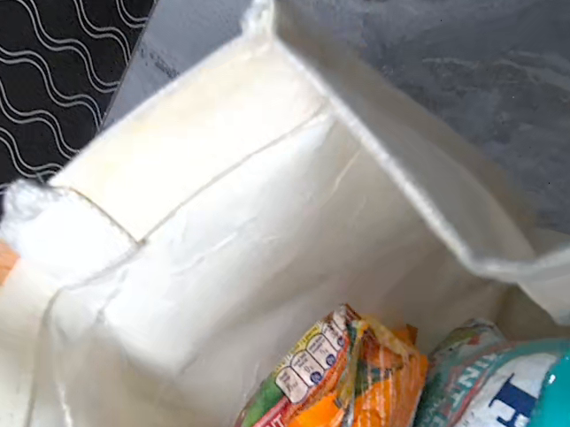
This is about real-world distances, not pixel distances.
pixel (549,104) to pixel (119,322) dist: 0.313 m
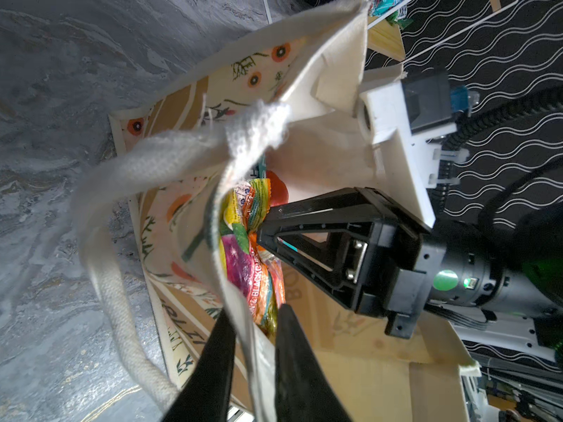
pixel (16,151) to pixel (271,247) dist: 0.287 m
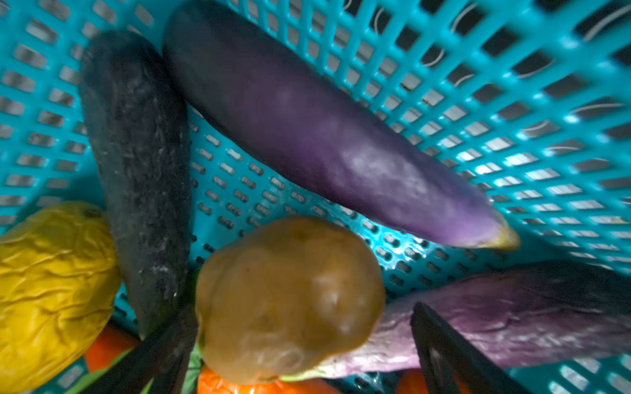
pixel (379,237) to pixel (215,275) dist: 0.093 m
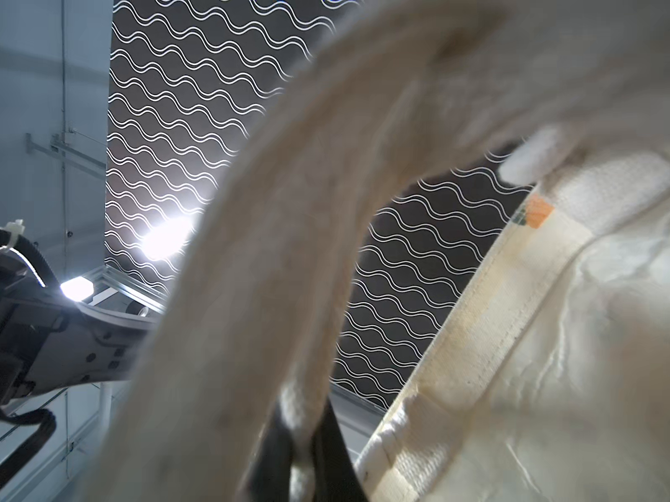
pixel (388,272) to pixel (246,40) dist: 0.509 m
